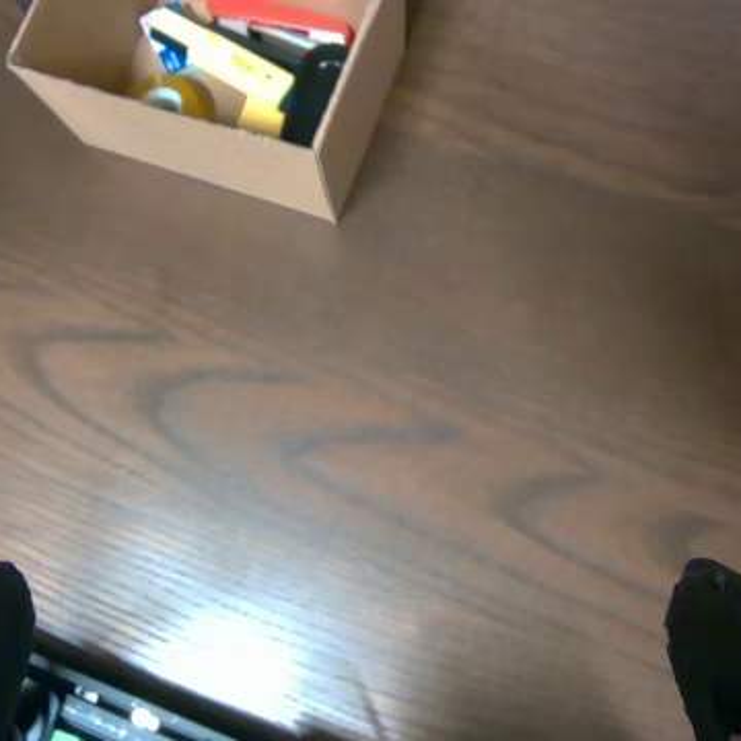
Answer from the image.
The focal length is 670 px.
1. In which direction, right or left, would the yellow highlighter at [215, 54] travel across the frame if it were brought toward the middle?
Right
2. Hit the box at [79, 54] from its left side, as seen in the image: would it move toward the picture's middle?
Yes
